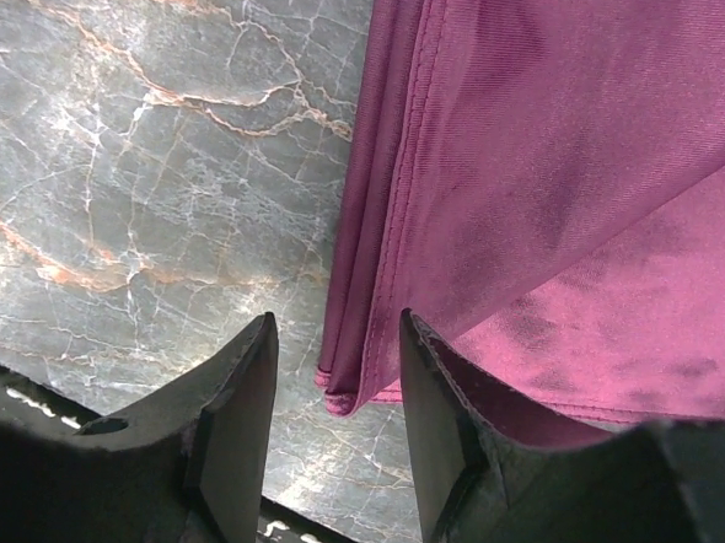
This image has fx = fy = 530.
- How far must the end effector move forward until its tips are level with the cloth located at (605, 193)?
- 1.0 inches
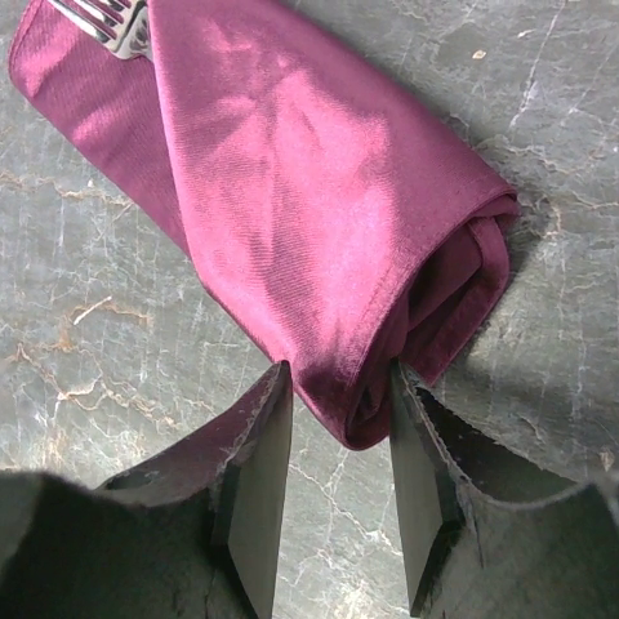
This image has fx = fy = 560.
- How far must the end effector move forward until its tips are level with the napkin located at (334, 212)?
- 1.4 inches
